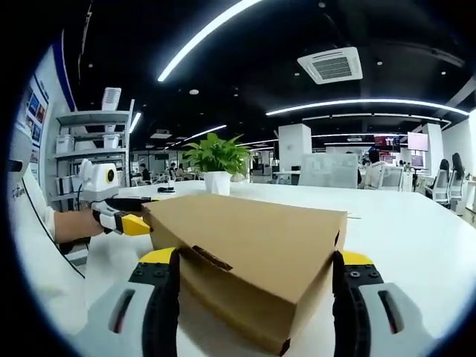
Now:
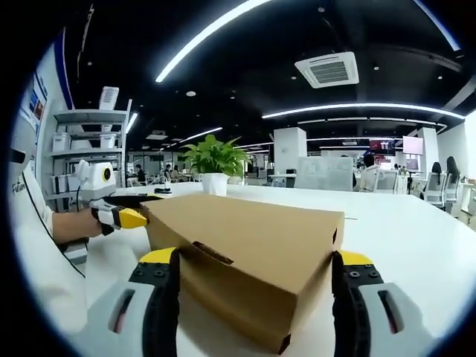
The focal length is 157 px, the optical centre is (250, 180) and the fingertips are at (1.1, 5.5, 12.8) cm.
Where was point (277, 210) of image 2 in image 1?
[279, 210]
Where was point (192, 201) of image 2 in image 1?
[194, 201]
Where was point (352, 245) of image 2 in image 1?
[354, 245]
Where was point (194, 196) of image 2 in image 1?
[196, 196]
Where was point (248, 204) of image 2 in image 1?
[250, 203]
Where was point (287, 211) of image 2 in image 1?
[290, 211]
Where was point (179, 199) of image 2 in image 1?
[182, 199]
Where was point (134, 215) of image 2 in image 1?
[137, 222]
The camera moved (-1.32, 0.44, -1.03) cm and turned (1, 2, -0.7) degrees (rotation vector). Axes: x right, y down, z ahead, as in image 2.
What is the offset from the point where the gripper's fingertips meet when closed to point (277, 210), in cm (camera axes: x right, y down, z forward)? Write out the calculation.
Same point in image 1: (279, 210)
Lens distortion: small
With the camera's turn undone = (279, 210) rotated by (-1, -2, 0.7) degrees = (273, 213)
Parallax in x = 273 - 277 = -4 px, too small to triangulate
Estimated depth ~ 18.1 cm
Right of the camera = (x - centre x) * depth / focal length = (277 - 250) * 18.1 / 157 = 3.1 cm
Down from the camera = (y - centre y) * depth / focal length = (210 - 180) * 18.1 / 157 = 3.5 cm
Offset = (right, down, depth) - fingertips = (3.1, 3.5, 18.1) - (1.1, 5.5, 12.8) = (2.0, -2.0, 5.3) cm
Between the fingers? no
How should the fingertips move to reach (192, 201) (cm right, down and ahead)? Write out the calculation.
Same point in image 1: (194, 201)
Lens distortion: small
With the camera's turn undone = (194, 201) rotated by (-1, -2, 0.7) degrees = (187, 203)
Parallax in x = 187 - 192 = -5 px, too small to triangulate
Estimated depth ~ 24.1 cm
Right of the camera ~ -9.4 cm
Down from the camera ~ 3.3 cm
Offset = (right, down, depth) - fingertips = (-9.4, 3.3, 24.1) - (1.1, 5.5, 12.8) = (-10.5, -2.2, 11.3) cm
Between the fingers? no
